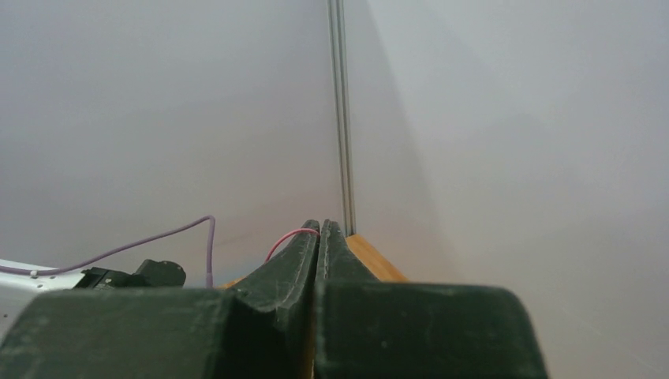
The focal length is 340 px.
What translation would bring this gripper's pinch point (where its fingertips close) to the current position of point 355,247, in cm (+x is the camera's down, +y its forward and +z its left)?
(17.9, 96.7, -8.6)

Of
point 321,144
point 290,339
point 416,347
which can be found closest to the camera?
point 416,347

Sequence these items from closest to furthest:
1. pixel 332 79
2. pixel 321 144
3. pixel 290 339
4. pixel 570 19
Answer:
pixel 290 339 < pixel 570 19 < pixel 332 79 < pixel 321 144

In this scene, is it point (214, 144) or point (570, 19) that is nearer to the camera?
point (570, 19)

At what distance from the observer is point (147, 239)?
0.901m

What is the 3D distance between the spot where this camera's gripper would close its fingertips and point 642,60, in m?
0.456

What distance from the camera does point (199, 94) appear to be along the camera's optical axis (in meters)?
0.828

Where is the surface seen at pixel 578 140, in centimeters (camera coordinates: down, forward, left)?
(-6.4, 46.2, -34.1)

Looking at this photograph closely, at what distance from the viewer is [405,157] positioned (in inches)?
32.45

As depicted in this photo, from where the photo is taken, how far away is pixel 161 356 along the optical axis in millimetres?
30

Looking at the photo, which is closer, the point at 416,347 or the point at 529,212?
the point at 416,347

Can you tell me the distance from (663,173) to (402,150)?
489mm

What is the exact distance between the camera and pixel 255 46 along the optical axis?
84.5 centimetres

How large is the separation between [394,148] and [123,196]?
2.251ft

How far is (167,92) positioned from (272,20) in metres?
0.310

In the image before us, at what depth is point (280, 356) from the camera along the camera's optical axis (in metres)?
0.060

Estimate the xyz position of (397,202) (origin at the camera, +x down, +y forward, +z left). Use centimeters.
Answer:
(4.0, 90.8, -17.7)

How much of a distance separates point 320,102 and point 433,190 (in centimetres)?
42.6

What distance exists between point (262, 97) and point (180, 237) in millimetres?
448

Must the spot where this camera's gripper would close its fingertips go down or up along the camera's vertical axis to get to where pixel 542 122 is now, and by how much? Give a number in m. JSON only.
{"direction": "up", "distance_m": 0.114}

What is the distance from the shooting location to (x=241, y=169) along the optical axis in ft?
3.119

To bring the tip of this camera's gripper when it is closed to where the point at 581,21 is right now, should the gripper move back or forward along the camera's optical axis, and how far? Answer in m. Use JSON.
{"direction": "forward", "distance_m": 0.272}

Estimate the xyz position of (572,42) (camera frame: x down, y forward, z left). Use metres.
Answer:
(-0.189, 0.437, -0.315)

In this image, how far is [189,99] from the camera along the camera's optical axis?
0.822 m

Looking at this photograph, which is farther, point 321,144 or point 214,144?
point 321,144

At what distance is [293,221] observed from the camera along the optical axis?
3.589 feet

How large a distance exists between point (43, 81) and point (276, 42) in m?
0.507
